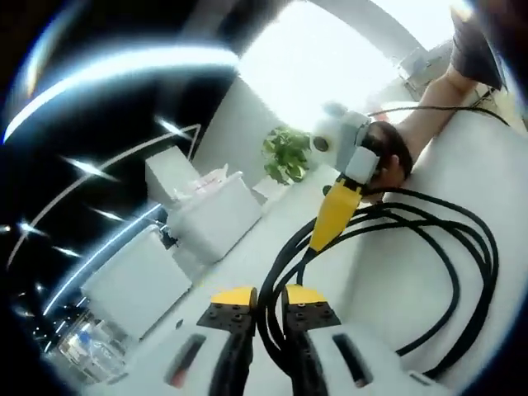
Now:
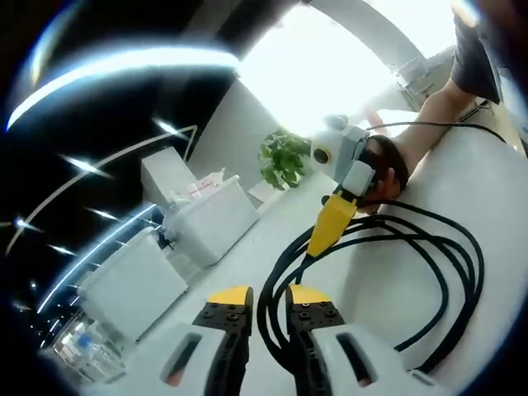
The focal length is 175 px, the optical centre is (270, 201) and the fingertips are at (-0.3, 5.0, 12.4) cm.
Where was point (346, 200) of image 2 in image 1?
[350, 188]
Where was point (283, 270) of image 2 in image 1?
[284, 266]
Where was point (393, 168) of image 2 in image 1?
[397, 155]
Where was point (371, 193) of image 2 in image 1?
[375, 181]
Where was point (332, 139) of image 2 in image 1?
[332, 125]
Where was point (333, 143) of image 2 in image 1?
[333, 130]
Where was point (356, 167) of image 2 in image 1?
[359, 154]
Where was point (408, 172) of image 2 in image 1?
[413, 160]
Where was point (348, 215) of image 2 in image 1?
[352, 205]
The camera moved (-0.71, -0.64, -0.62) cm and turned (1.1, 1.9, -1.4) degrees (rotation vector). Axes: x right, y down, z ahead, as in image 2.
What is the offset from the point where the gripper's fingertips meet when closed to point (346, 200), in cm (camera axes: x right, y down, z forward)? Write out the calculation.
In image 1: (350, 188)
Lens distortion: small
With the camera's turn undone = (350, 188) rotated by (-1.1, -1.9, 1.4) degrees = (343, 193)
Parallax in y = 193 - 200 = -7 px, too small to triangulate
Estimated depth ~ 14.2 cm
Right of the camera ~ 6.7 cm
Down from the camera ~ -0.1 cm
From the fingertips = (right, down, depth) - fingertips = (6.7, -0.1, 14.2) - (-0.3, 5.0, 12.4) = (7.0, -5.1, 1.8) cm
Between the fingers? no
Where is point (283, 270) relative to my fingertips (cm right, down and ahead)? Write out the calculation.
In image 1: (284, 266)
Lens distortion: small
With the camera's turn undone = (284, 266) rotated by (-1.1, -1.9, 1.4) degrees = (277, 270)
Parallax in x = 277 - 283 = -6 px, too small to triangulate
Estimated depth ~ 12.0 cm
Right of the camera ~ 1.0 cm
Down from the camera ~ 5.0 cm
From the fingertips = (right, down, depth) - fingertips = (1.0, 5.0, 12.0) - (-0.3, 5.0, 12.4) = (1.3, 0.0, -0.4) cm
Between the fingers? yes
